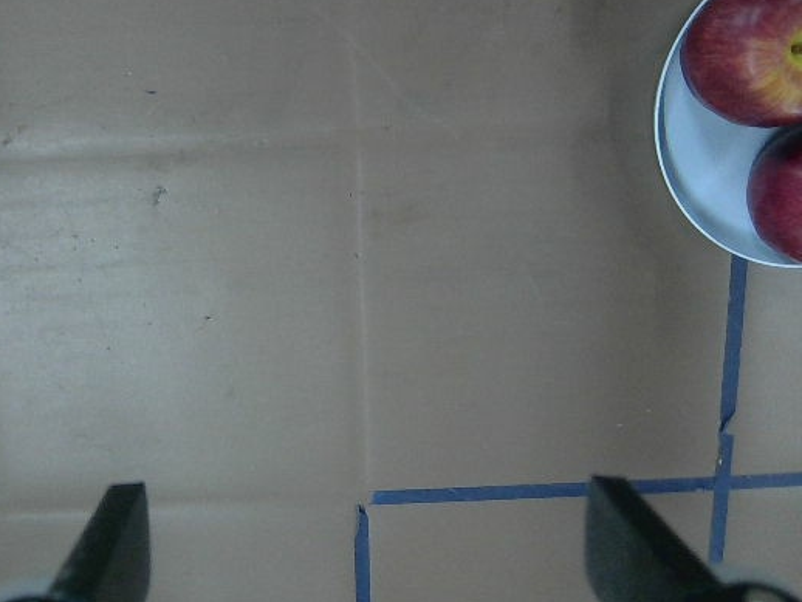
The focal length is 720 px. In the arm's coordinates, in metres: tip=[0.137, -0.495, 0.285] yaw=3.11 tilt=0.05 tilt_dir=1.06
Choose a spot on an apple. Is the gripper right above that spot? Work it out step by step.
Apple: pixel (742, 48)
Where the gripper would land: (341, 270)
Error right in the picture ≈ 0.194 m
Error up in the picture ≈ 0.120 m
Picture right, in the arm's axes = (cos(yaw), sin(yaw)) = (cos(3.11), sin(3.11)) = (-1.000, 0.032)
Picture up, in the arm's axes = (-sin(yaw), cos(yaw)) = (-0.032, -1.000)
Move = error right · picture right + error up · picture up = 0.194 · (-1.000, 0.032) + 0.120 · (-0.032, -1.000) = (-0.198, -0.114) m
Target = tip + move = (0.137, -0.495) + (-0.198, -0.114) = (-0.061, -0.609) m
Length of the move = √((-0.198)² + (-0.114)²) = 0.228 m
Lined up (within 0.02 m)? 0.228 ≥ 0.02, so no
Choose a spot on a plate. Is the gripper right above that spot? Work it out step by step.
Plate: pixel (706, 152)
Where the gripper would land: (341, 270)
Error right in the picture ≈ 0.214 m
Error up in the picture ≈ 0.068 m
Picture right, in the arm's axes = (cos(yaw), sin(yaw)) = (cos(3.11), sin(3.11)) = (-1.000, 0.032)
Picture up, in the arm's axes = (-sin(yaw), cos(yaw)) = (-0.032, -1.000)
Move = error right · picture right + error up · picture up = 0.214 · (-1.000, 0.032) + 0.068 · (-0.032, -1.000) = (-0.216, -0.061) m
Target = tip + move = (0.137, -0.495) + (-0.216, -0.061) = (-0.079, -0.556) m
Length of the move = √((-0.216)² + (-0.061)²) = 0.224 m
Lined up (within 0.02 m)? 0.224 ≥ 0.02, so no
